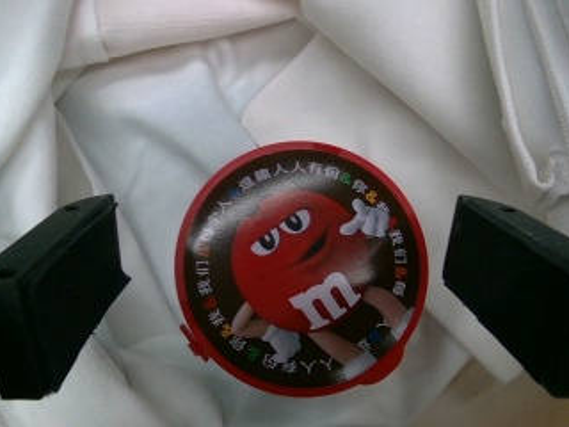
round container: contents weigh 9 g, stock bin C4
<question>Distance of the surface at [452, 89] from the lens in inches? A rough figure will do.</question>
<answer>6 inches.</answer>
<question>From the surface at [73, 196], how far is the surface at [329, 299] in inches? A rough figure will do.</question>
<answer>5 inches.</answer>
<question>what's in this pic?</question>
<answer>A round red-rimmed container with a red M&M's character on its lid sits on crumpled white fabric between two black gripper fingers.</answer>
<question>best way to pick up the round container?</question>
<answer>Grip it by opposite sides of the rim with light, even pressure, and avoid snagging the fabric.</answer>
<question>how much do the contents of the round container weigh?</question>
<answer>The contents weigh 9 g.</answer>
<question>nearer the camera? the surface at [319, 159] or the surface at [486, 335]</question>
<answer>The surface at [319, 159].</answer>
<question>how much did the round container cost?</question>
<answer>Can't tell from the photo.</answer>
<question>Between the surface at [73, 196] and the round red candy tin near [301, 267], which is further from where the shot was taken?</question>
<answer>The surface at [73, 196].</answer>
